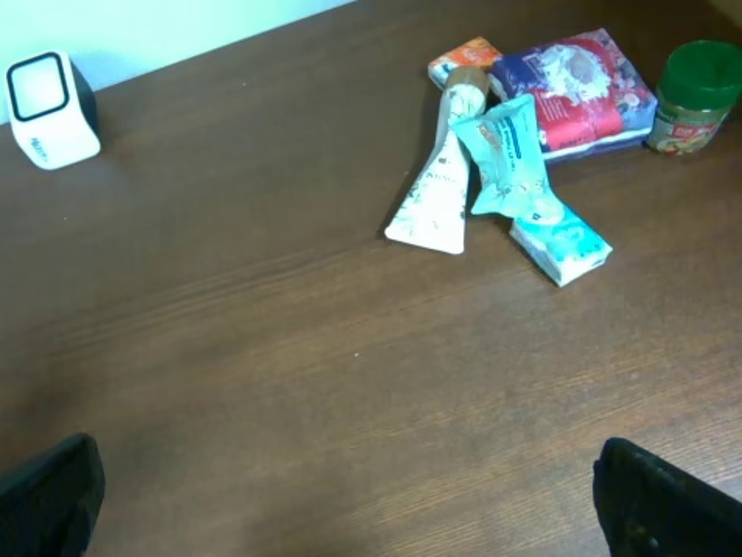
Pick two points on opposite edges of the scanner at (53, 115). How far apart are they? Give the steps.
Real span ≈ 14.1 cm
Edges: (33, 56), (69, 163)
Apparent span = √((69 − 33)² + (163 − 56)²) = 113 px
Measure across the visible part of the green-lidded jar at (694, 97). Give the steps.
Real span ≈ 6.6 cm
Edges: (658, 85), (731, 109)
Apparent span = √((731 − 658)² + (109 − 85)²) = 77 px
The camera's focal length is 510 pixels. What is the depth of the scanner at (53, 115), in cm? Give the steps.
Depth = focal length × real span / apparent span = 510 × 14.1 / 113 = 63.6 cm
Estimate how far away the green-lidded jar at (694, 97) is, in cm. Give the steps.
Depth = focal length × real span / apparent span = 510 × 6.6 / 77 = 43.7 cm
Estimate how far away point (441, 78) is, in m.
0.596
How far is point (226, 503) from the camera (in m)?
0.419
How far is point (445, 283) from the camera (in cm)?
48.3
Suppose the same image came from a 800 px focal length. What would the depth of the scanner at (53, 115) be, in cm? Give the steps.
Depth = focal length × real span / apparent span = 800 × 14.1 / 113 = 99.8 cm
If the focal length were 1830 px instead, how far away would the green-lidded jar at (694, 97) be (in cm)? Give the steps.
Depth = focal length × real span / apparent span = 1830 × 6.6 / 77 = 156.9 cm
